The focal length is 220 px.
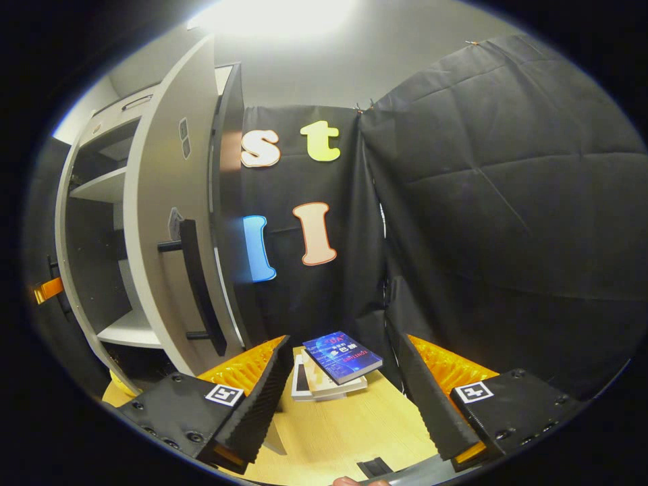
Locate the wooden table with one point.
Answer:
(343,425)

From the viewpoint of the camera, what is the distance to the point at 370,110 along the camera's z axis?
92.2 cm

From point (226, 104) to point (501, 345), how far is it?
3.385ft

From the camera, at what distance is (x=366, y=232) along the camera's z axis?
1008 mm

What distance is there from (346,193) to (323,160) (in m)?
0.22

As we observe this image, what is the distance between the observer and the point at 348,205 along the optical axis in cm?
103.8

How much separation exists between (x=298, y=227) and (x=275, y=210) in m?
0.14

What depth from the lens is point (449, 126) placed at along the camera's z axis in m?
0.51

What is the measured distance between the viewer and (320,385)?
0.51 meters

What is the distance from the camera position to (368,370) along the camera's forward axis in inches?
21.29

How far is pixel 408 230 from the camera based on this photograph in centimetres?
81.8

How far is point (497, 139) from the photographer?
1.200 ft

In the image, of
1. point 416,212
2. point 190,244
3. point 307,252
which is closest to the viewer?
point 190,244

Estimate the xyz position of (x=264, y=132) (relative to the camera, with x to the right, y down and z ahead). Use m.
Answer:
(-0.302, -0.608, 0.903)

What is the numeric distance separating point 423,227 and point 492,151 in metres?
0.41

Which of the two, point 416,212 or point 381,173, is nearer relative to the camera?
point 416,212

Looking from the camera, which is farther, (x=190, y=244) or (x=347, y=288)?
(x=347, y=288)

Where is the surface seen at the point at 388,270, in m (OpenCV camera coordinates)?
(0.304, 0.147, 0.983)
